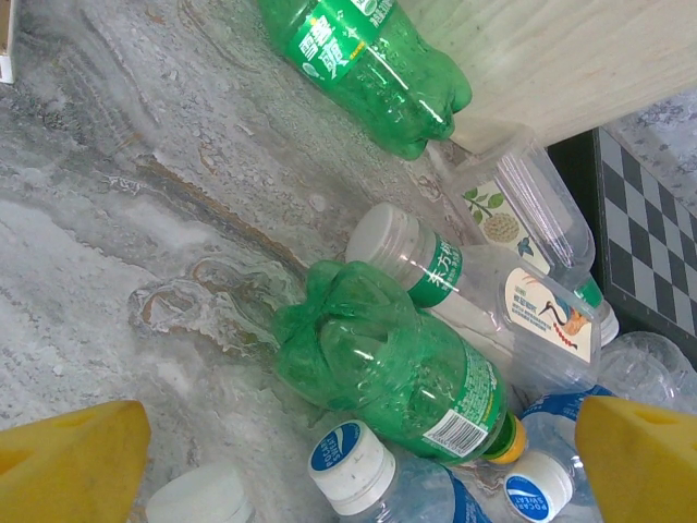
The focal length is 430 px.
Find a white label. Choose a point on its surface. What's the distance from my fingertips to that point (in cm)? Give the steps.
Where the fingertips would meet: pixel (359, 423), depth ≈ 9.3 cm
White label: pixel (456, 433), depth ≈ 18.4 cm
Forward = object depth - fingertip depth = 18.4 - 9.3 = 9.1 cm
Right of the fingertips ≈ 4.3 cm
Down from the fingertips ≈ 3.9 cm
Distance = √(forward² + right² + down²) = √(9.1² + 4.3² + 3.9²) = 10.8 cm
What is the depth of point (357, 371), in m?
0.156
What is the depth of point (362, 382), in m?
0.157
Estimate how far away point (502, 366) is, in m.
0.243
